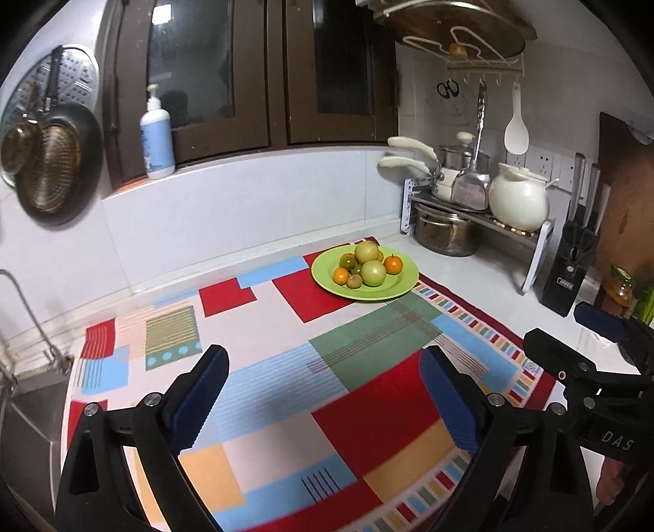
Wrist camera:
The patchwork cloth at [323, 431] remains still. In the picture, must the green fruit at [373, 272] travel down or up to get to it?
=> Down
Is the green fruit at [373, 272] wider than a width of 3 centimeters? Write 1 for yes and 0 for no.
=> 1
depth check: moving the green plate at [396, 285] to the patchwork cloth at [323, 431], does it go closer to the camera or farther from it?
=> Closer
